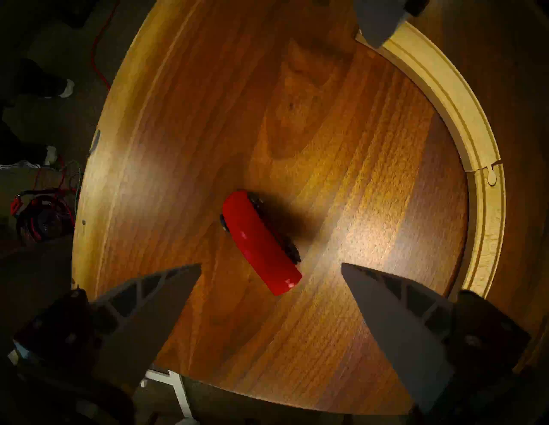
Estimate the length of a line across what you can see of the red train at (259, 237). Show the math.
Physical span ≈ 7.3 cm
Edge pixels: (228, 195), (295, 285)
Apparent span = √((295 − 228)² + (285 − 195)²) = 112 px
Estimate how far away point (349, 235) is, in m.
0.158
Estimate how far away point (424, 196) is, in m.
0.153
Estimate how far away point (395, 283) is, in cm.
7.7
